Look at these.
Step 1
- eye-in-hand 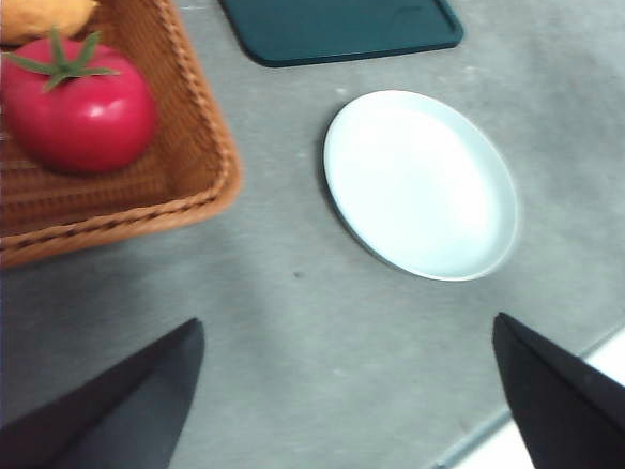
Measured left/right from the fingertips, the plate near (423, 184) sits 2.5 inches right.
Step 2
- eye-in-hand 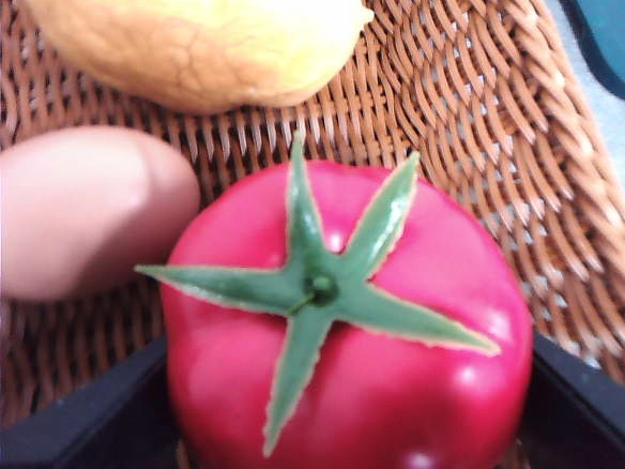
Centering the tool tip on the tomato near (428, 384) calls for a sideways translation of 0.5 inches right.
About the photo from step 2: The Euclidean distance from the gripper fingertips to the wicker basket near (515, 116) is 3.0 inches.
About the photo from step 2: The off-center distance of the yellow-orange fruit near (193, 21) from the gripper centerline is 1.6 inches left.
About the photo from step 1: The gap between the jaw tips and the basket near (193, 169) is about 8.9 inches.
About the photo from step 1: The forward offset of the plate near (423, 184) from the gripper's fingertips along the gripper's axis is 12.3 inches.
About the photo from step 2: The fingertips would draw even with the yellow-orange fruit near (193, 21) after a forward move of 1.1 inches.
